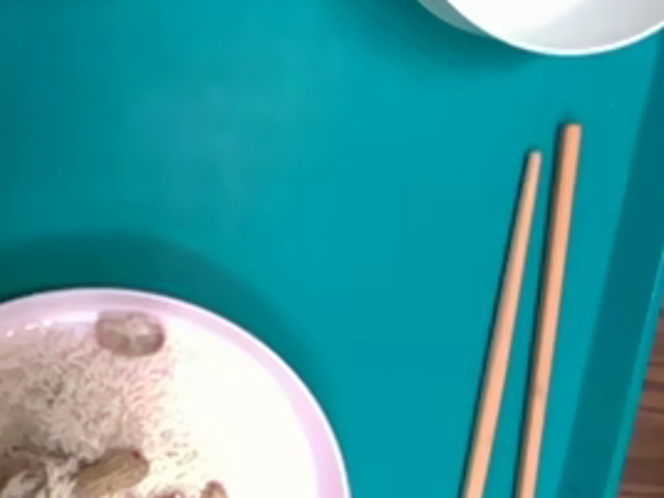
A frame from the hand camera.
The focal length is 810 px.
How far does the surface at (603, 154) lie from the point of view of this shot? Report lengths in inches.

12.9

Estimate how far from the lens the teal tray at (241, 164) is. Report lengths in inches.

11.3

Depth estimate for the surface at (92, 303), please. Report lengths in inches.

10.5

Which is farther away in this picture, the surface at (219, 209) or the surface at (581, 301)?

surface at (581, 301)

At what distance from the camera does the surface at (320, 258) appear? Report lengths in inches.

11.9

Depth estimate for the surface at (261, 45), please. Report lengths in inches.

11.2

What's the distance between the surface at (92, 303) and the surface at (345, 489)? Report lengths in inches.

4.5

